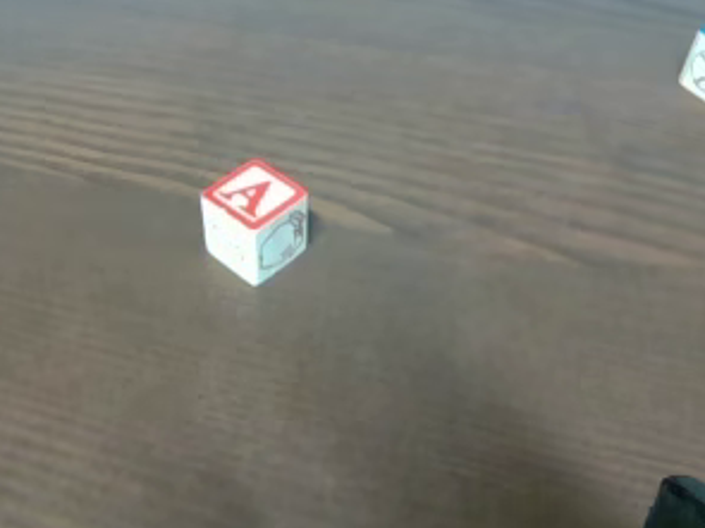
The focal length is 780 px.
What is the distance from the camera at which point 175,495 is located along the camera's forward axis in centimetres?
23.7

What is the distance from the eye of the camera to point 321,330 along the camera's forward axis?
0.932 ft

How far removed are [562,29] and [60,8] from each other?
28.8cm

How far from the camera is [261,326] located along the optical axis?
0.933 ft

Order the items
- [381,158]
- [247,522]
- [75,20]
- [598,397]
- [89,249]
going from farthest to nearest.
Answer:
[75,20]
[381,158]
[89,249]
[598,397]
[247,522]

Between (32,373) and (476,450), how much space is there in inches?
6.01

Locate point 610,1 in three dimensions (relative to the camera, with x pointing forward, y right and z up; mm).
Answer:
(464, 150, 154)

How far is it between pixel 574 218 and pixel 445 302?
0.08 metres

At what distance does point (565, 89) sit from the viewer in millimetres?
399

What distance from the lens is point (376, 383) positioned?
27.0 cm

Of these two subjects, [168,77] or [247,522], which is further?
[168,77]

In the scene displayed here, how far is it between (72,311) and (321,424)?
4.08 inches

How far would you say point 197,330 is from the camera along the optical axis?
281 millimetres

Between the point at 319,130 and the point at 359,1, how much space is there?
12.8 cm

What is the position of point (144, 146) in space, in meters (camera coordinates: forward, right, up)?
(0.351, -0.097, 0.054)

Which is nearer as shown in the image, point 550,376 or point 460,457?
point 460,457

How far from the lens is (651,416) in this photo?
269 mm

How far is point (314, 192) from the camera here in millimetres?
336

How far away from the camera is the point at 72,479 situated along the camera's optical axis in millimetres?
238

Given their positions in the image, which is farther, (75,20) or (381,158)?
(75,20)

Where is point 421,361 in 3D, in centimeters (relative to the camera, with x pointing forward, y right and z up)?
(27.8, 2.4, -3.4)

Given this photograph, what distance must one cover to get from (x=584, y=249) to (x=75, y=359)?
0.661 ft

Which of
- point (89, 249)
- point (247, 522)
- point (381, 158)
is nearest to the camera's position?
point (247, 522)
